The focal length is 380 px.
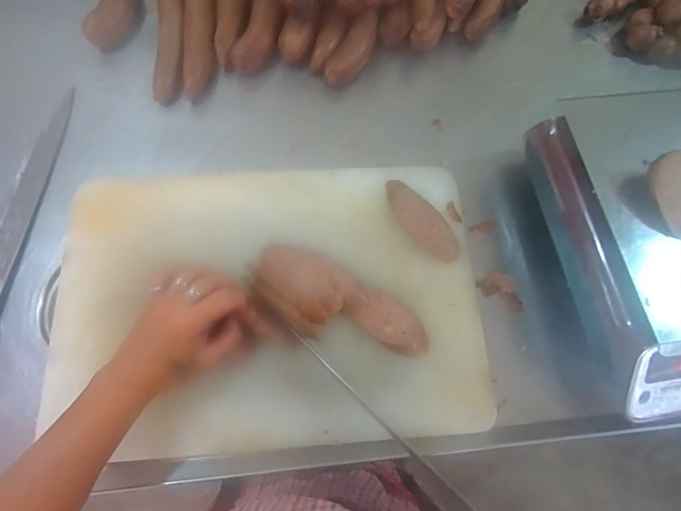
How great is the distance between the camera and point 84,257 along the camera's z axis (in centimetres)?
40.0

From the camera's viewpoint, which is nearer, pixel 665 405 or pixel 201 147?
pixel 665 405

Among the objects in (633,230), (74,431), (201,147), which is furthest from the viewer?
(201,147)

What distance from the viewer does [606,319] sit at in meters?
0.365

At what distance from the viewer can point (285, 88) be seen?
0.530 meters

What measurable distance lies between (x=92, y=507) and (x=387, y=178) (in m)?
1.223

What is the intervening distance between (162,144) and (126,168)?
0.053m

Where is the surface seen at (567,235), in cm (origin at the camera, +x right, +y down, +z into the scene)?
(24.7, -2.2, 40.8)

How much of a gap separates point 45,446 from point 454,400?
1.154 ft

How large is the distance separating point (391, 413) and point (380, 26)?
50.0 cm

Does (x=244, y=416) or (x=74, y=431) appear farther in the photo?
(x=244, y=416)

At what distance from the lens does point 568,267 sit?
411 mm

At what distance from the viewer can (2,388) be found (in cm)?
39.3

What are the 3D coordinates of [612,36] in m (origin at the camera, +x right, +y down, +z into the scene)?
(0.425, -0.343, 0.590)

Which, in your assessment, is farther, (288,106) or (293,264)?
(288,106)

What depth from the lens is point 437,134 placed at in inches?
20.08

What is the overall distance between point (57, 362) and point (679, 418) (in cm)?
61.1

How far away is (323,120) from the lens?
517 millimetres

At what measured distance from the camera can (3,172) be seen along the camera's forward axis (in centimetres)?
45.5

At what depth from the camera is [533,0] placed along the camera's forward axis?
605 millimetres

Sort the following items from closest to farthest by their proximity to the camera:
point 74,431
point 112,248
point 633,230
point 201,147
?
point 74,431 → point 633,230 → point 112,248 → point 201,147

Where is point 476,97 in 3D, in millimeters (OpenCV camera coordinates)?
(196, -227, 541)

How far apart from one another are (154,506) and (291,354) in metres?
1.065
